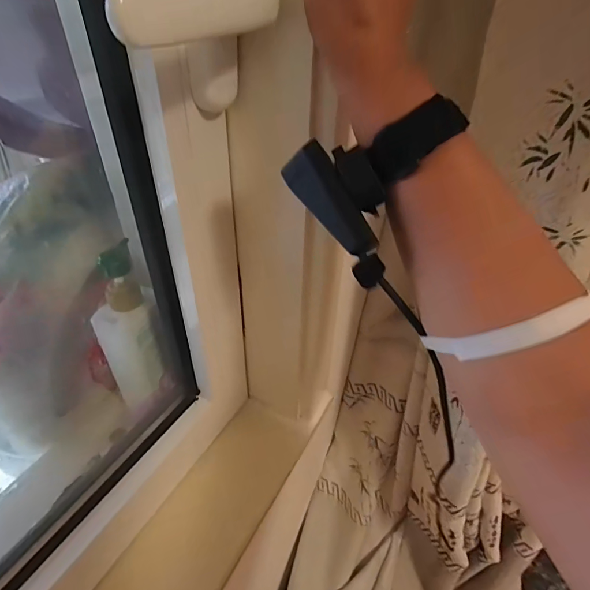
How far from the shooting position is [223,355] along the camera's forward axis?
17.81 inches

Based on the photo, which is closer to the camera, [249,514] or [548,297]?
[548,297]

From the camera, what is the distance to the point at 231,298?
1.394 ft

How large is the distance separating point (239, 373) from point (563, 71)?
0.431 metres

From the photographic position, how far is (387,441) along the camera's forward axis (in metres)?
0.733

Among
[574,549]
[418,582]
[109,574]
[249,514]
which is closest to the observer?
[574,549]

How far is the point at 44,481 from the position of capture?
0.458 m

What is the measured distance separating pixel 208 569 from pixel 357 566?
0.563 m

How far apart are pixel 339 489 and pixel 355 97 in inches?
31.71

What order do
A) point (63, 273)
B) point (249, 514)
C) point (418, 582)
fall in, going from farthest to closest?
point (418, 582) → point (63, 273) → point (249, 514)

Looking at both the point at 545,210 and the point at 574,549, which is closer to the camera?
the point at 574,549

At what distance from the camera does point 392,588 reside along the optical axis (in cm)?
84.7

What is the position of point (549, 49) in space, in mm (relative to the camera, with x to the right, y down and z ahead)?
(183, -176, 284)

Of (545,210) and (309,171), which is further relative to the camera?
(545,210)

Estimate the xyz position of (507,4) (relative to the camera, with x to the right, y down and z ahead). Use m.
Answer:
(0.166, -0.228, 0.311)

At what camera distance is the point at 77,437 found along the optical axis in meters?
0.511

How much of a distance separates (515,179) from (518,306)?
0.185 m

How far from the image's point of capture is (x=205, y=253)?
354 mm

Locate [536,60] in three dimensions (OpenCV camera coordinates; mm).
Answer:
(180, -175, 296)

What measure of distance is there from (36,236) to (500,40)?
0.528 m

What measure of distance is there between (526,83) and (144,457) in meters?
0.498

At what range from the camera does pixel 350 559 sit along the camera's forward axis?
32.98 inches

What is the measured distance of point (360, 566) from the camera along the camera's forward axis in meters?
0.840
